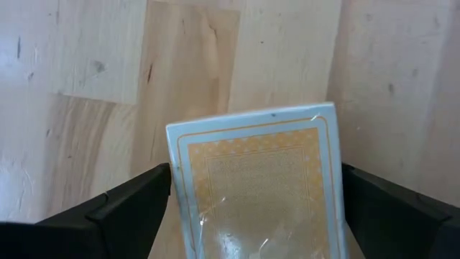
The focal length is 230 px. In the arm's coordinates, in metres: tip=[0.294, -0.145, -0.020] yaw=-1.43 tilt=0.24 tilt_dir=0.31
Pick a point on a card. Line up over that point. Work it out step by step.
Card: at (256, 158)
Spot straight below the gripper: (253, 172)
Error right in the image ≈ 0.000 m
Error up in the image ≈ 0.011 m
Image right, in the arm's axes = (cos(yaw), sin(yaw)) = (cos(-1.43), sin(-1.43)) = (0.140, -0.990)
Image up, in the arm's axes = (-sin(yaw), cos(yaw)) = (0.990, 0.140)
Move = error right × image right + error up × image up = 0.000 × (0.140, -0.990) + 0.011 × (0.990, 0.140) = (0.011, 0.002) m
Goal = tip + move = (0.294, -0.145) + (0.011, 0.002) = (0.305, -0.143) m
Distance to move = √(0.011² + 0.002²) = 0.011 m
Lined up already (within 0.02 m)? 0.011 < 0.02, so yes
